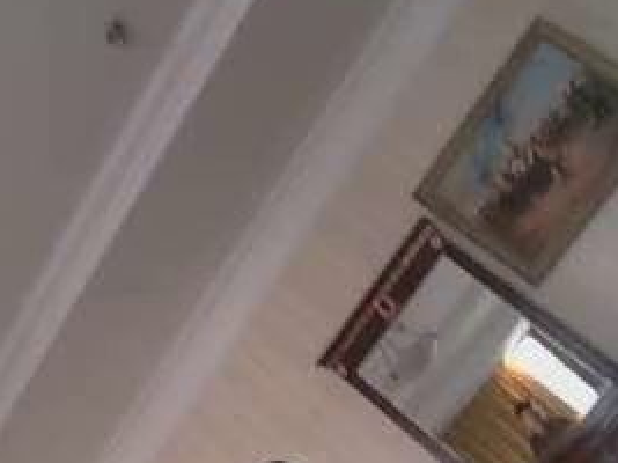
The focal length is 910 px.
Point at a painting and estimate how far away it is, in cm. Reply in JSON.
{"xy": [556, 130], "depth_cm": 336.9}
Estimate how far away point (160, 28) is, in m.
2.842
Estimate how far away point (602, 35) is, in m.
3.277
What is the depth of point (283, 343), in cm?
398.6
